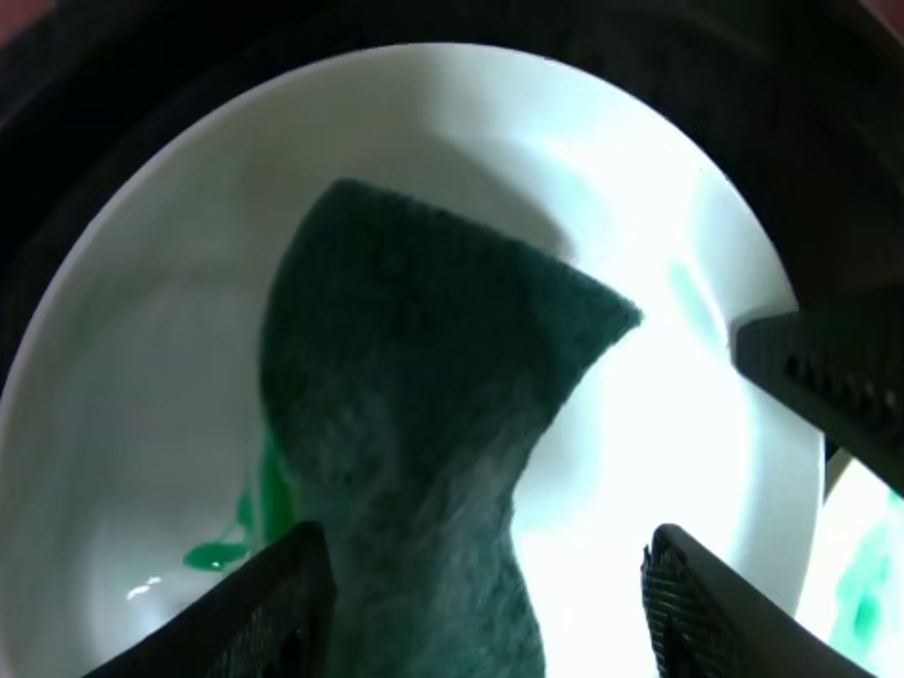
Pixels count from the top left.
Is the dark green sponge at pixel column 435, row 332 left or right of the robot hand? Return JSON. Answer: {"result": "left"}
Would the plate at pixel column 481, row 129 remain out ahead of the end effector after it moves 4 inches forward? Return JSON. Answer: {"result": false}
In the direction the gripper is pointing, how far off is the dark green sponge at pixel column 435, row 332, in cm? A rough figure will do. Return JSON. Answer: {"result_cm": 6}
